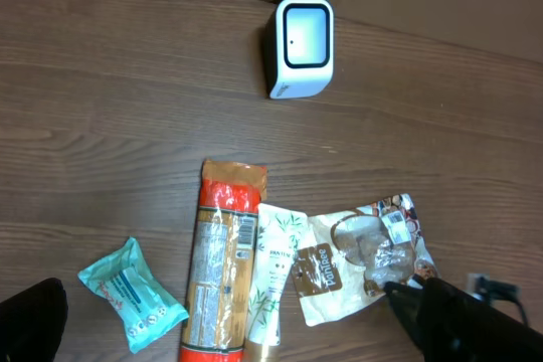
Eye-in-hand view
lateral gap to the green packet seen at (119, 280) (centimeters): left: 14.3
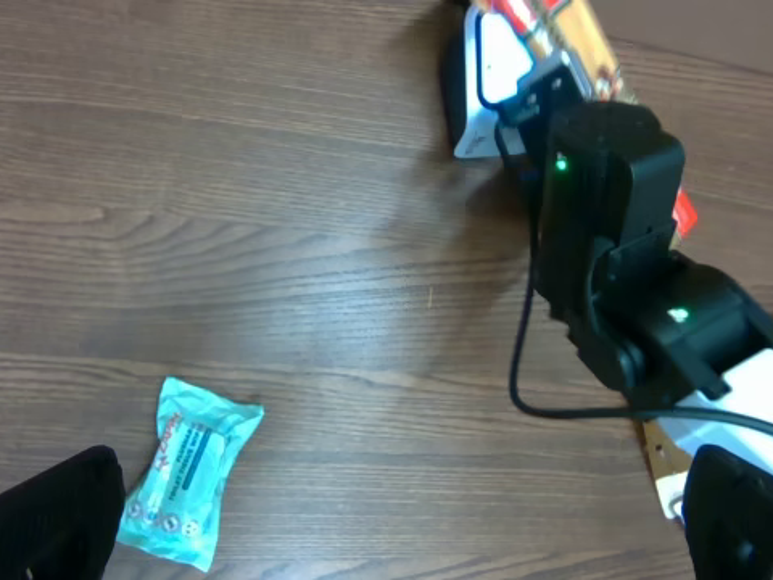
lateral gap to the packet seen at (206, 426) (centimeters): left: 14.6
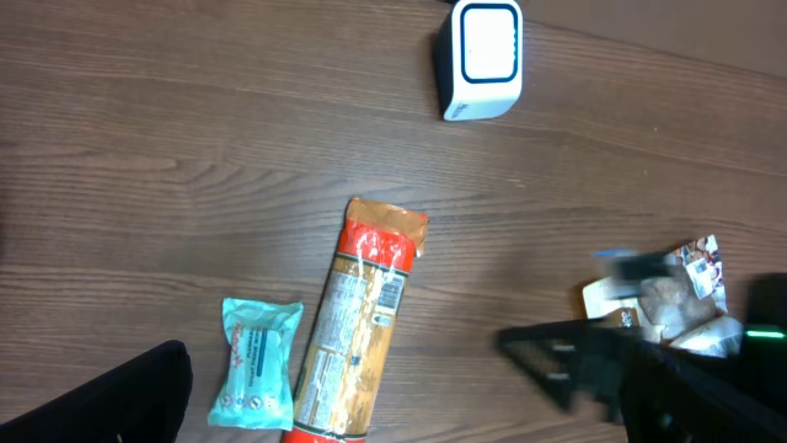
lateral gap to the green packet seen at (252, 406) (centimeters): left: 14.5
